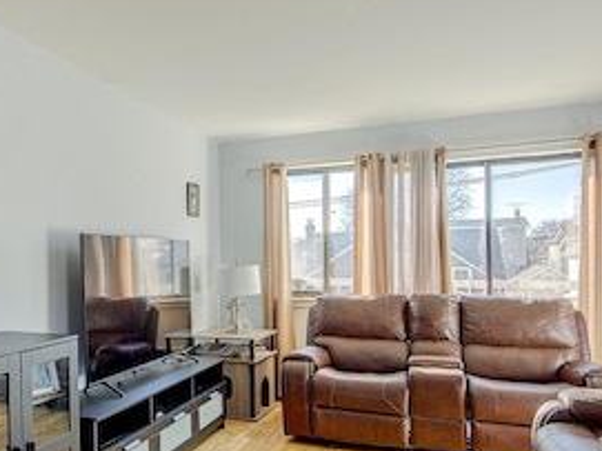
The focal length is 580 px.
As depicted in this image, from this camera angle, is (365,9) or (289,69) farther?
(289,69)

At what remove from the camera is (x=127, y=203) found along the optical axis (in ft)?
12.5

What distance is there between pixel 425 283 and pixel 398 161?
101 cm

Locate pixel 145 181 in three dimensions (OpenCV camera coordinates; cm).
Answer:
(-114, -32, 411)

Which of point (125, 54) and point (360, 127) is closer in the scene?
point (125, 54)

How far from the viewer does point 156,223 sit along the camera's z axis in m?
4.27

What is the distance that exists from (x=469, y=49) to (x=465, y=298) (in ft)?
5.80

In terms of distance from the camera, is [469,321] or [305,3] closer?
[305,3]

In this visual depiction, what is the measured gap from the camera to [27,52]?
278cm

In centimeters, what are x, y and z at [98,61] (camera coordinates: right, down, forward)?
(-114, -92, 316)

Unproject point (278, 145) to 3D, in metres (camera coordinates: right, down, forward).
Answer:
(-0.26, -0.72, 5.53)

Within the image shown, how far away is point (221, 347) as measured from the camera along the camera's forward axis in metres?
4.66

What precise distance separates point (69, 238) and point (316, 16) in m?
1.68

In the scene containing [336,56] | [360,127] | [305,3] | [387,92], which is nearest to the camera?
[305,3]

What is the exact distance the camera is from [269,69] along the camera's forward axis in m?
3.63

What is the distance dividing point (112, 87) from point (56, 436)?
2.29 m

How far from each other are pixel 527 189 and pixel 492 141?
49 centimetres

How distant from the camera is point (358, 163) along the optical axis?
525 cm

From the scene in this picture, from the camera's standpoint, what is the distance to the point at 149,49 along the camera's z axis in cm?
308

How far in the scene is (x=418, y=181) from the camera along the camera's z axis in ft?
16.9

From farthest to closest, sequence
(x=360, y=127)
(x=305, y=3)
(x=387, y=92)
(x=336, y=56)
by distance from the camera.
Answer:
(x=360, y=127), (x=387, y=92), (x=336, y=56), (x=305, y=3)

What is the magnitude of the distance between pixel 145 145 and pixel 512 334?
2785 millimetres

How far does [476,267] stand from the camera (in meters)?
5.26
